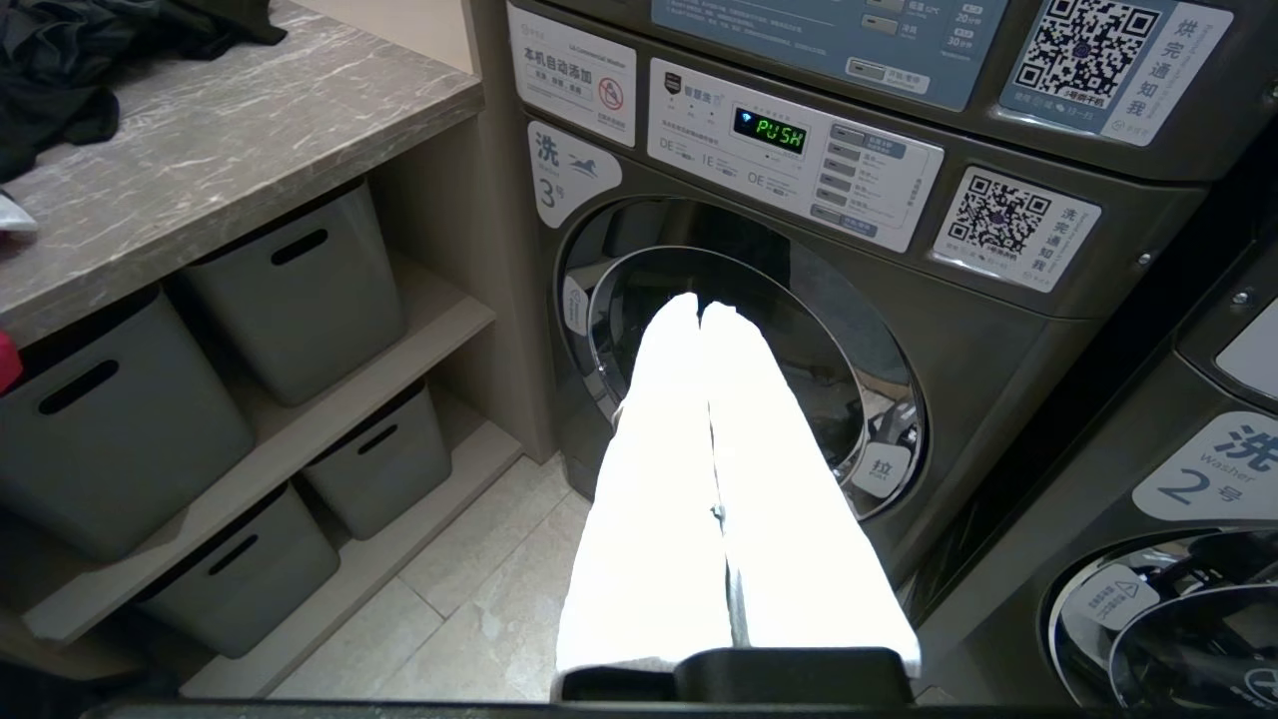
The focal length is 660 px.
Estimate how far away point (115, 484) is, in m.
0.757
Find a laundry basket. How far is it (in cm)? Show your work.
Position in the image: (295, 288)
Endpoints: (232, 341), (386, 259)
Span in the image = sqrt((386 - 232)^2 + (341 - 259)^2) = 174 px
Real span ≈ 22.6 cm
Distance = focal length * real span / span in the image = 660 * 22.6 / 174 = 85.7 cm
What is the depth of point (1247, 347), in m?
0.475
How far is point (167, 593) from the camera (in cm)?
91.7
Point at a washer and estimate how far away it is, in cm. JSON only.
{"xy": [930, 258], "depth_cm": 57.4}
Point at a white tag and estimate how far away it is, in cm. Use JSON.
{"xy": [574, 68], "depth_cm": 67.1}
